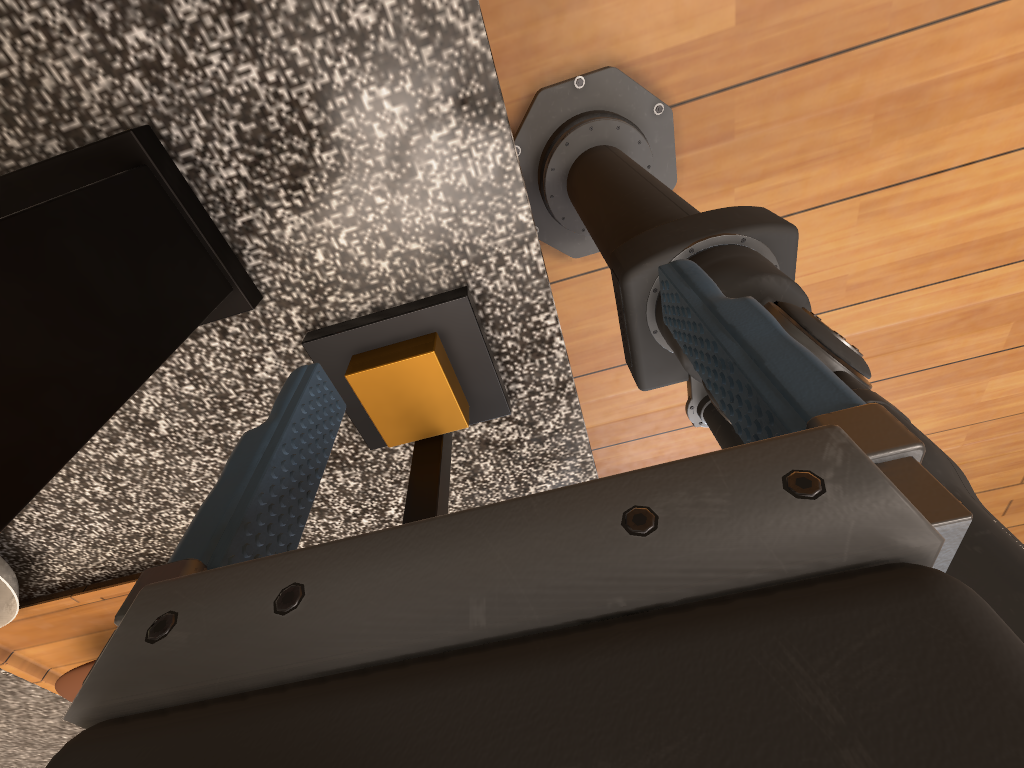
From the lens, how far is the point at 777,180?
1.358 metres

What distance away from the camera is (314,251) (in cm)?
47.4

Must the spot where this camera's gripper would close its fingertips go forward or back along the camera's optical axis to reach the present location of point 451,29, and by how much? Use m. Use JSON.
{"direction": "forward", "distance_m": 0.222}

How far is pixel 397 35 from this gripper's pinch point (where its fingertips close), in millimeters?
355

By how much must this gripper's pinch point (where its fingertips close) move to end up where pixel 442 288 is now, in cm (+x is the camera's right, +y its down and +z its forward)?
(-6.8, -8.9, 35.3)

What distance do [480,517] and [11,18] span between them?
556mm

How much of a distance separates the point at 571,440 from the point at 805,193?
1.248m

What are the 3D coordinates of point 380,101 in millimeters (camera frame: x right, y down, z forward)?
(-112, -241, 402)

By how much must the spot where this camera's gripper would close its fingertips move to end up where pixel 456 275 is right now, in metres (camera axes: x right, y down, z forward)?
(-0.052, -0.101, 0.345)

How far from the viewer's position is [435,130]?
16.43 inches

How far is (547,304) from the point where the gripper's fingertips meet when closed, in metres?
0.382

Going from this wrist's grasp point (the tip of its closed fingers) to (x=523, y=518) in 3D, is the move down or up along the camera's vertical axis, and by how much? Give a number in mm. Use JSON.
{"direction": "down", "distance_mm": 33}

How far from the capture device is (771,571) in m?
0.052

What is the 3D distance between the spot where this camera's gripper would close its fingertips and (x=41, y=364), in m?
0.292

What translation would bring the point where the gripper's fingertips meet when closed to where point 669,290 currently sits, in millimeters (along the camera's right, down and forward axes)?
(52, -13, -18)

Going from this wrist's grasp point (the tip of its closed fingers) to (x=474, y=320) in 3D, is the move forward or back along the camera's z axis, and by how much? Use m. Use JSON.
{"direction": "forward", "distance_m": 0.350}

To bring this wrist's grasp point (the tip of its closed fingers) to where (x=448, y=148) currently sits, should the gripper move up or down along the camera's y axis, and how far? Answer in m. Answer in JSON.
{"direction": "up", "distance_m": 0.199}

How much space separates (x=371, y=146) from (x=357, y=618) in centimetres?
44.7

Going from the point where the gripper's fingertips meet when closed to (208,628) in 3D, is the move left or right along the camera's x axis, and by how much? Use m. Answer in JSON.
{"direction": "left", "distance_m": 0.036}

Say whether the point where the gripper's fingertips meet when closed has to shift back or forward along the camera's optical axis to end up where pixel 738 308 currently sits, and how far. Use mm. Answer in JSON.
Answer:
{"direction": "back", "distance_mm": 42}
